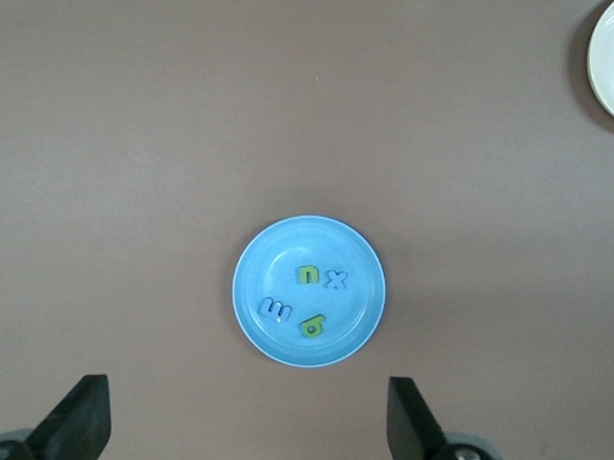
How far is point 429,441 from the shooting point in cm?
11.7

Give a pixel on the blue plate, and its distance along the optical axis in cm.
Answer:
[286,250], 63.4 cm

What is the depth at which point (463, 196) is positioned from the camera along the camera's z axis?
65.8 cm

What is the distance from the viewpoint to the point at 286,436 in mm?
648

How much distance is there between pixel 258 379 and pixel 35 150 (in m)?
0.43

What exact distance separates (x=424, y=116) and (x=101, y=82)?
0.44 meters

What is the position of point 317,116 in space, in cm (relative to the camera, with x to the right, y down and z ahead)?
(1.3, -15.4, 63.7)

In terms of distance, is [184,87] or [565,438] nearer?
[184,87]

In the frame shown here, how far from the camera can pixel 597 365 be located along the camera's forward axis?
2.234ft

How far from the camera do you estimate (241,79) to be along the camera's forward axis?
24.68 inches

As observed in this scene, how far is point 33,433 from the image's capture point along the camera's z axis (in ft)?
0.37

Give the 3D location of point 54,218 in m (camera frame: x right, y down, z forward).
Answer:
(-0.340, -0.016, 0.612)

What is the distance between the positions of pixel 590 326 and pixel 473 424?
0.696ft

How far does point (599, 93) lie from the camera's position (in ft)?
2.13

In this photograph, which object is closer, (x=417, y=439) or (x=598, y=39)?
(x=417, y=439)

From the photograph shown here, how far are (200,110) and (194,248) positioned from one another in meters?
0.19

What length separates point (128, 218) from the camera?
2.036 ft
